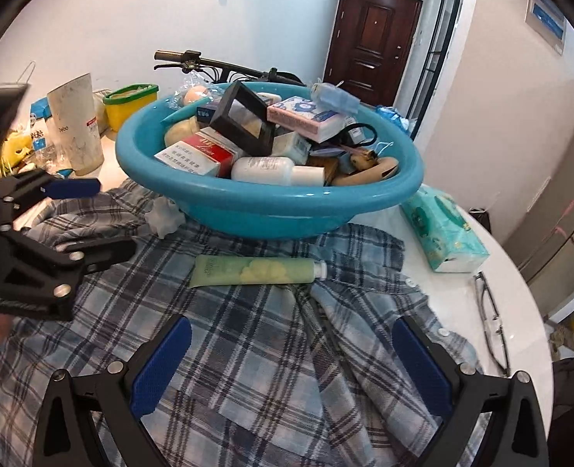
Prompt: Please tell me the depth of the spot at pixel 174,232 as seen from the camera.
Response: Estimated at 22.7 cm.

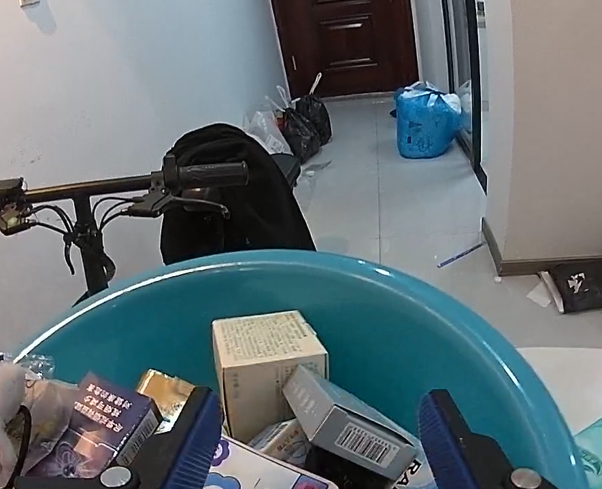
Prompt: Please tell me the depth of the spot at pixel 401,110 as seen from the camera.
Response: Estimated at 232.3 cm.

